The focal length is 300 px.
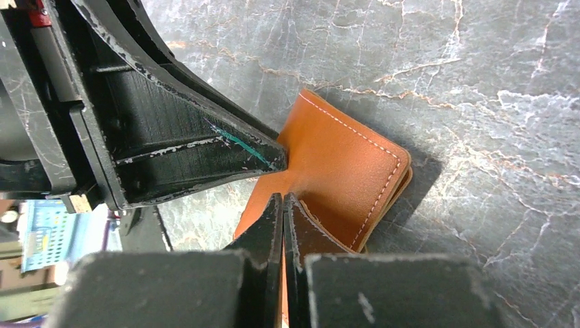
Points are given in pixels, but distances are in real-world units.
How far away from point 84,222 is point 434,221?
27.84 inches

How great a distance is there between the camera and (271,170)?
15.1 centimetres

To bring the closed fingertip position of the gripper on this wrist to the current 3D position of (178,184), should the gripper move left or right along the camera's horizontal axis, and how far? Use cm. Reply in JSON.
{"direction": "left", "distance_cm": 5.1}

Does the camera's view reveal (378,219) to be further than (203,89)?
No

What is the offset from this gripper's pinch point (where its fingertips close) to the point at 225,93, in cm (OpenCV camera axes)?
(-4.6, -7.0, 7.2)

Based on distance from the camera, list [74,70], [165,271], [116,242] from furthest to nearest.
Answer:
[116,242]
[74,70]
[165,271]

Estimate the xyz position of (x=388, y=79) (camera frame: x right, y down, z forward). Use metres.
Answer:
(0.042, -0.036, 0.123)

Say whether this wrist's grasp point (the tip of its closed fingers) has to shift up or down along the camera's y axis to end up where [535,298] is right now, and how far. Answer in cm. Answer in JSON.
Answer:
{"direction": "down", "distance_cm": 2.2}

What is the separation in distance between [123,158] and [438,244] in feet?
0.429

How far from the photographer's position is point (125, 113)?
0.418 feet

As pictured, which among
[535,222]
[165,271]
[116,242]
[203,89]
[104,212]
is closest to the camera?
[165,271]

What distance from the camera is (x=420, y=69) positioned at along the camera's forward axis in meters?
0.113

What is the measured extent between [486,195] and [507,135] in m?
0.020

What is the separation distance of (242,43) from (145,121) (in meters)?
0.107

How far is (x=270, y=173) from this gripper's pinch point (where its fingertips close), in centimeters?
1.9

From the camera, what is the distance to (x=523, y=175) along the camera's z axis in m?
0.088

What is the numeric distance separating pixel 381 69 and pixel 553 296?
95 mm

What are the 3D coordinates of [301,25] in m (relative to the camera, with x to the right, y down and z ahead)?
(0.007, -0.077, 0.163)

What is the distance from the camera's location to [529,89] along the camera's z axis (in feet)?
0.289

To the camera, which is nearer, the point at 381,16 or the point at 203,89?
the point at 381,16

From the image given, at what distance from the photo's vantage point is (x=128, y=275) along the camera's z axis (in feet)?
0.106

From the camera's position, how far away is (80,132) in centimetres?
11.6

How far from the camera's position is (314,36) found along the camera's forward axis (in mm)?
155

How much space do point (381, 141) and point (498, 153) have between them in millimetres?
37

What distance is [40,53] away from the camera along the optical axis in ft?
0.350

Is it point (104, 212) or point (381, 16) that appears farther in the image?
point (104, 212)

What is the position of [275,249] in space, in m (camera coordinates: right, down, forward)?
(-0.004, 0.023, 0.079)
